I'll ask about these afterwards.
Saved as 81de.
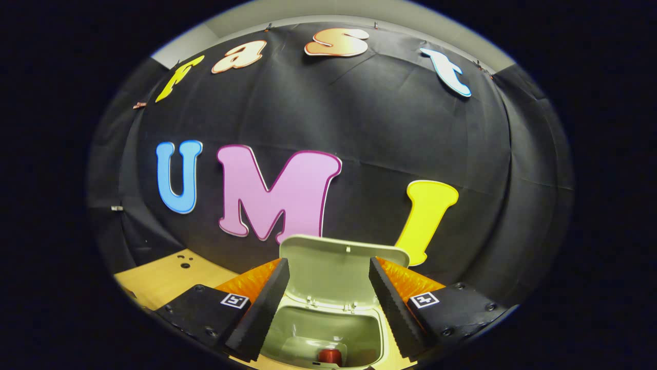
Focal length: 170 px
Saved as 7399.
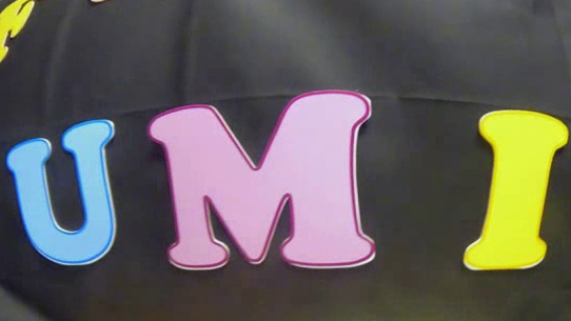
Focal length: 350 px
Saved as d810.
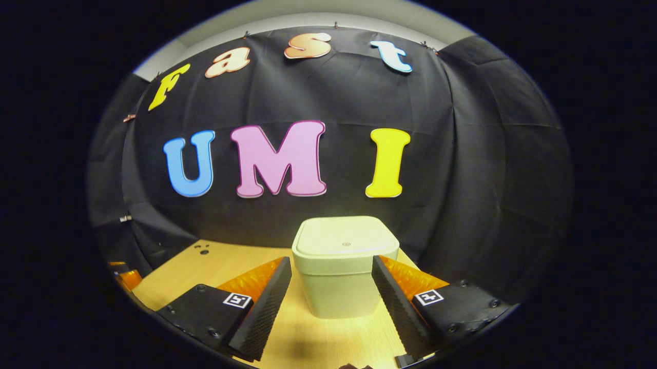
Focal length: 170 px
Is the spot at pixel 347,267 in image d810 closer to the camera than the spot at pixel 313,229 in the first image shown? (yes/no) yes
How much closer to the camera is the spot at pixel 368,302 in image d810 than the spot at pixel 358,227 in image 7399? 8.6 in
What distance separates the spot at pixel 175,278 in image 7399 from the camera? 22.2 in
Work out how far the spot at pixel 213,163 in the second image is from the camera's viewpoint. 20.4 in
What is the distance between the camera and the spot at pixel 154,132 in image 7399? 20.9 in
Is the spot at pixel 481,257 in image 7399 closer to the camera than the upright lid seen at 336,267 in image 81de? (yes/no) no
